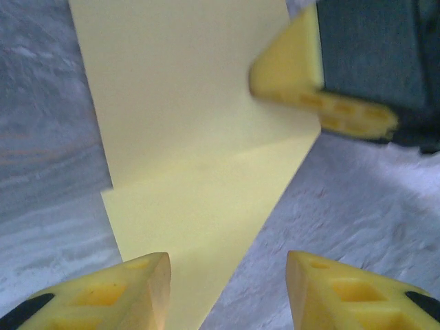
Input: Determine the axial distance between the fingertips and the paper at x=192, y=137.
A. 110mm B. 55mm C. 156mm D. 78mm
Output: B
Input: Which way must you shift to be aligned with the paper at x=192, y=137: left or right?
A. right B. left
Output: B
